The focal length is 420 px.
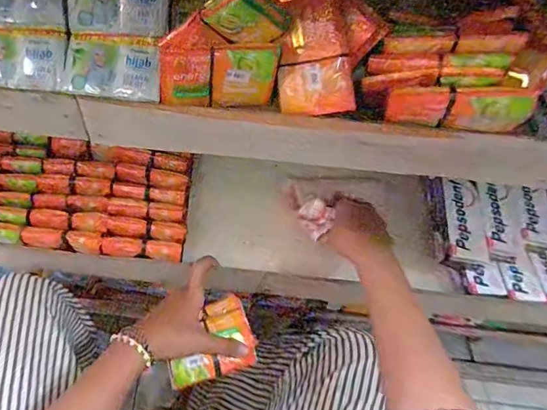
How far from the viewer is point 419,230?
637mm

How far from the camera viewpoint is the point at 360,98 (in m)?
0.36

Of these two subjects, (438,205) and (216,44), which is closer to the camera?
(216,44)

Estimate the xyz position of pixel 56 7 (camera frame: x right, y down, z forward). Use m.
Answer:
(-0.188, -0.171, 0.315)

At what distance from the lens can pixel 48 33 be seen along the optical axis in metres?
0.32

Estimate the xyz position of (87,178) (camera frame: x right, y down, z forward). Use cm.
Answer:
(-25.2, -3.5, 53.0)

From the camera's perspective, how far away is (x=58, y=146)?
0.54 metres

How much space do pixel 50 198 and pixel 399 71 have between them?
0.44 m

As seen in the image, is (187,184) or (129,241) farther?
(187,184)

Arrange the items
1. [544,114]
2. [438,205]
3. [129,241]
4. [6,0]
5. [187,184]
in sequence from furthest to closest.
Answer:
[438,205] → [187,184] → [129,241] → [544,114] → [6,0]

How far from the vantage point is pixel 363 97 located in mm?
359

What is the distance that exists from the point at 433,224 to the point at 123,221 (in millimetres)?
417

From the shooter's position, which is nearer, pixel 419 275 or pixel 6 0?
pixel 6 0

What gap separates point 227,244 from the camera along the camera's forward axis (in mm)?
600

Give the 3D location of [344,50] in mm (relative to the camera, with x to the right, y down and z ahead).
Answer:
(56, -126, 340)

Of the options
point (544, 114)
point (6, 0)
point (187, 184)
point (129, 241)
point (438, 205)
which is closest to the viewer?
point (6, 0)

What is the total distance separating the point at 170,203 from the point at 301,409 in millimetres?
295

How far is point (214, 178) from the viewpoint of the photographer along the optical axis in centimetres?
64.3

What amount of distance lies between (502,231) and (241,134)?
396 mm

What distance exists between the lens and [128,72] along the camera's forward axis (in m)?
0.34

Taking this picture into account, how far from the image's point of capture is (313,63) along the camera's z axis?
34.9 centimetres

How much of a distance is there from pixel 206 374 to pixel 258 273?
0.437ft

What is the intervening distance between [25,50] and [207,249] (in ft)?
1.17
